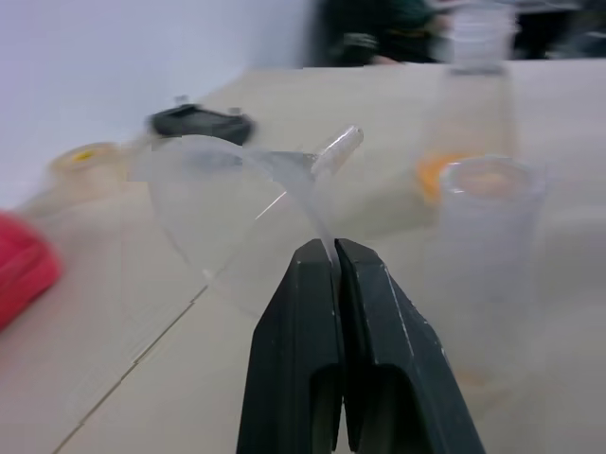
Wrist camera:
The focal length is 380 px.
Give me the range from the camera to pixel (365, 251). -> 8.4 cm
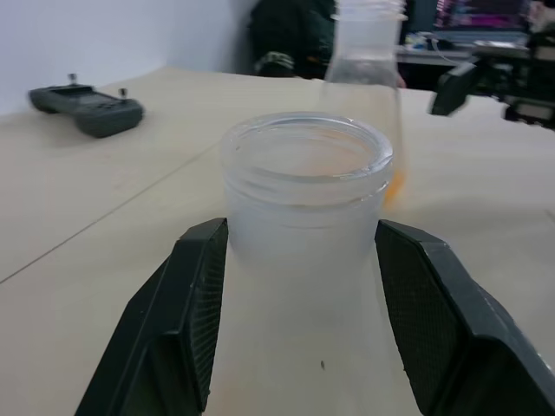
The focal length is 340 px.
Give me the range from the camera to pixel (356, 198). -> 8.2 cm
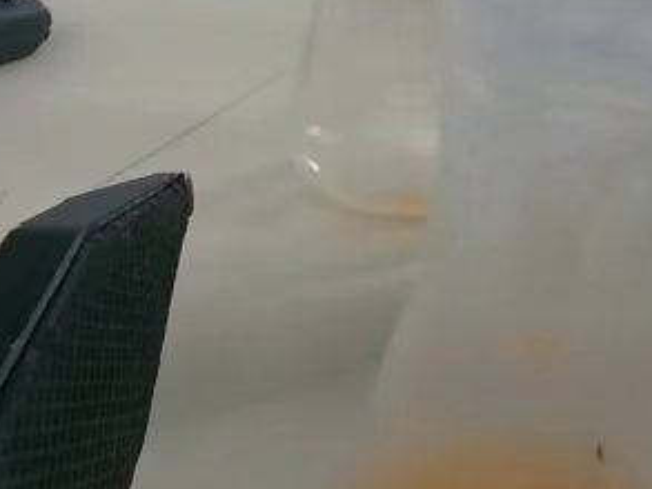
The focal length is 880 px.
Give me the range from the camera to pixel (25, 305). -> 6.9 cm
